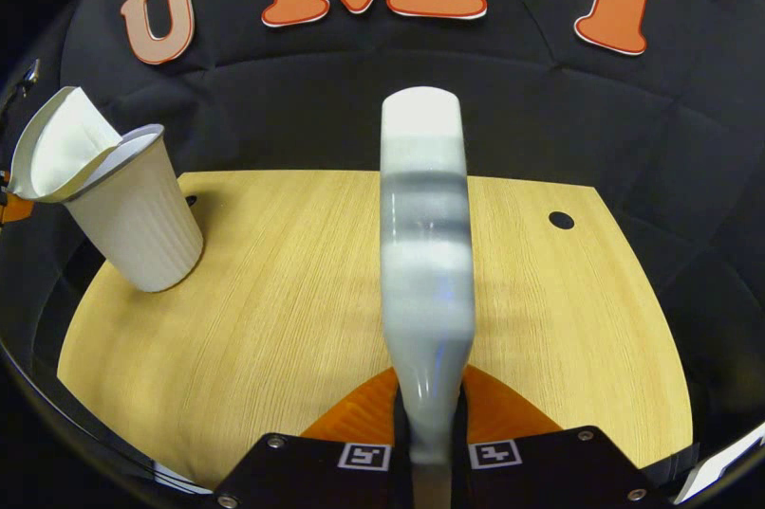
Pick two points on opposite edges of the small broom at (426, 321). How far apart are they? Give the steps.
True size ≈ 3.5 cm
Opposite edges: (383, 323), (475, 319)
Size in the image = sqrt((475 - 383)^2 + (323 - 319)^2) = 92 px
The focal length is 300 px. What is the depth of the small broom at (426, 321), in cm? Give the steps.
Distance = focal length * true size / size in the image = 300 * 3.5 / 92 = 11.4 cm
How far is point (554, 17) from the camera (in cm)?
37.0
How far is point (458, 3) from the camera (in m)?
0.375
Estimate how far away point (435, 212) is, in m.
0.114
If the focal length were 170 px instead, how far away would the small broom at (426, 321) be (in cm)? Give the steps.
Distance = focal length * true size / size in the image = 170 * 3.5 / 92 = 6.5 cm
